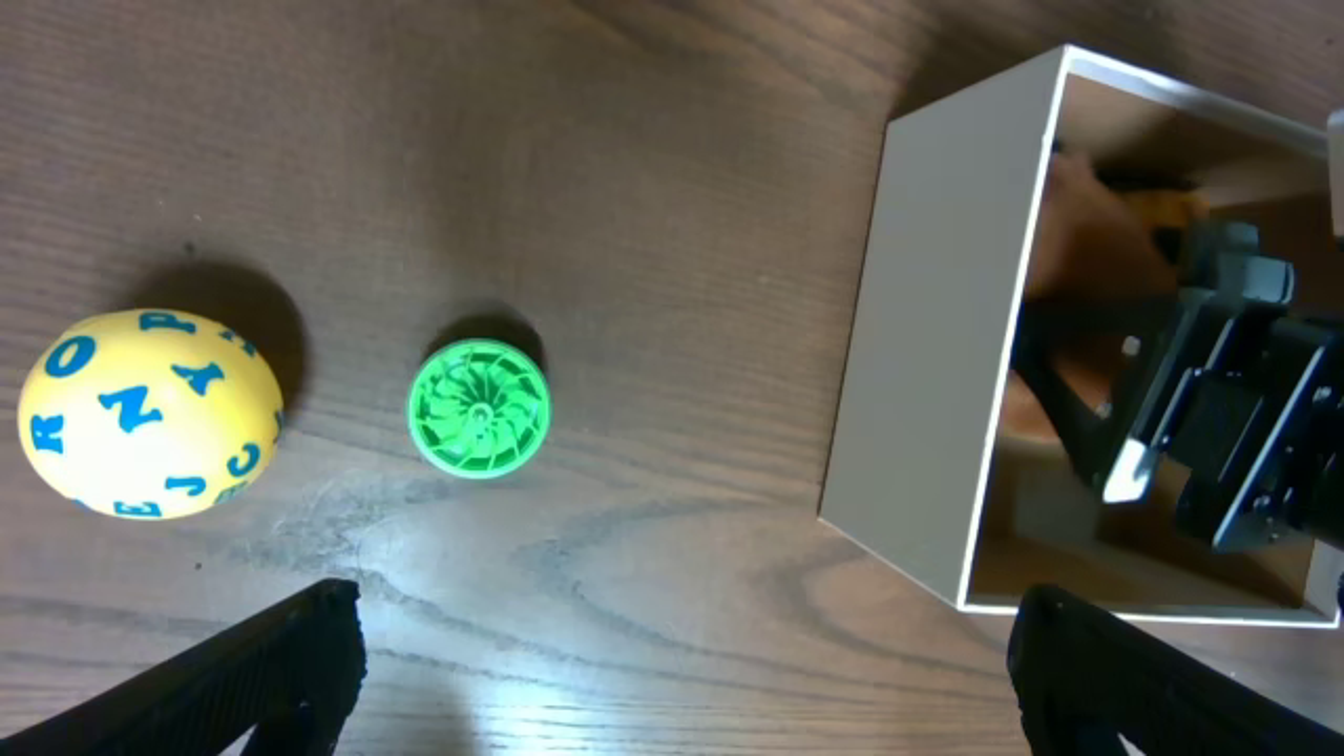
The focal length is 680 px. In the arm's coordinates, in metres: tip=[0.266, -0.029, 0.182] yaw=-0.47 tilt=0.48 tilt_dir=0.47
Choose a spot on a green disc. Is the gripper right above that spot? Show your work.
Green disc: at (477, 402)
Spot straight below the gripper: (543, 434)
Gap right in the image ≈ -0.023 m
Gap up in the image ≈ 0.013 m
Image right, in the arm's axes = (cos(yaw), sin(yaw)) = (cos(-0.47), sin(-0.47)) = (0.892, -0.453)
Image up, in the arm's axes = (-sin(yaw), cos(yaw)) = (0.453, 0.892)
Move = gap right × image right + gap up × image up = -0.023 × (0.892, -0.453) + 0.013 × (0.453, 0.892) = (-0.015, 0.022) m
Goal = tip + move = (0.266, -0.029) + (-0.015, 0.022) = (0.251, -0.007) m
Distance to move = √((-0.015)² + 0.022²) = 0.027 m
Lined up (within 0.02 m)? 0.027 ≥ 0.02, so no
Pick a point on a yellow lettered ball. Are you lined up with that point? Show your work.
Yellow lettered ball: at (152, 410)
Spot straight below the gripper: (543, 434)
Gap right in the image ≈ -0.111 m
Gap up in the image ≈ 0.016 m
Image right, in the arm's axes = (cos(yaw), sin(yaw)) = (cos(-0.47), sin(-0.47)) = (0.892, -0.453)
Image up, in the arm's axes = (-sin(yaw), cos(yaw)) = (0.453, 0.892)
Move = gap right × image right + gap up × image up = -0.111 × (0.892, -0.453) + 0.016 × (0.453, 0.892) = (-0.092, 0.065) m
Goal = tip + move = (0.266, -0.029) + (-0.092, 0.065) = (0.174, 0.036) m
Distance to move = √((-0.092)² + 0.065²) = 0.113 m
Lined up (within 0.02 m)? 0.113 ≥ 0.02, so no
